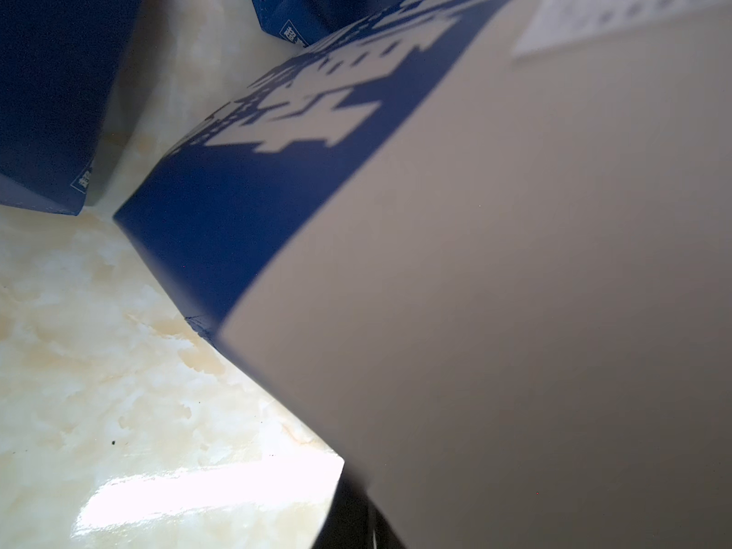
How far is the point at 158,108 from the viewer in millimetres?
198

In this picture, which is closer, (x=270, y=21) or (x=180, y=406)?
(x=180, y=406)

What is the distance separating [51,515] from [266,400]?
0.379 feet

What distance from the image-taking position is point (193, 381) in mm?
201

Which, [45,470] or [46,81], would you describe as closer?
[46,81]

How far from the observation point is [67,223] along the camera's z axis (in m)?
0.176

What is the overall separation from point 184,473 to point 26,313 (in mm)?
122

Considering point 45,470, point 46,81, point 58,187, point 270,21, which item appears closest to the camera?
point 46,81

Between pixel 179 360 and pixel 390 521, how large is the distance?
178mm

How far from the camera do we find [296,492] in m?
0.226

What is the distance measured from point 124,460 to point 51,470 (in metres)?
0.031

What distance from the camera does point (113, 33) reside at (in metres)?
0.152

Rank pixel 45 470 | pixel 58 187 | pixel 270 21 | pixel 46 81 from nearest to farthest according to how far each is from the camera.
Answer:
pixel 46 81, pixel 58 187, pixel 45 470, pixel 270 21

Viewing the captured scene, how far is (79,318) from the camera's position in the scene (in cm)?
17.7

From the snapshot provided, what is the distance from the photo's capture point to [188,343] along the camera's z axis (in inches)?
7.88

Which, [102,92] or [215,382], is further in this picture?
[215,382]

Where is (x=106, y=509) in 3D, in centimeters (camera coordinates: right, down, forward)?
(-14.7, 12.4, 18.0)

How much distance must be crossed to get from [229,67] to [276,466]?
0.269m

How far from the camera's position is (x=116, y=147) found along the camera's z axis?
0.614 feet

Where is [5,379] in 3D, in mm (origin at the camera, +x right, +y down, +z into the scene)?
(-188, 51, 164)

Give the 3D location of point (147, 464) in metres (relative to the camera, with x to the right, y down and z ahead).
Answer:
(-0.131, 0.106, 0.189)

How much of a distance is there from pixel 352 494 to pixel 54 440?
196 mm

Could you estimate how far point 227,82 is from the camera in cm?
21.7
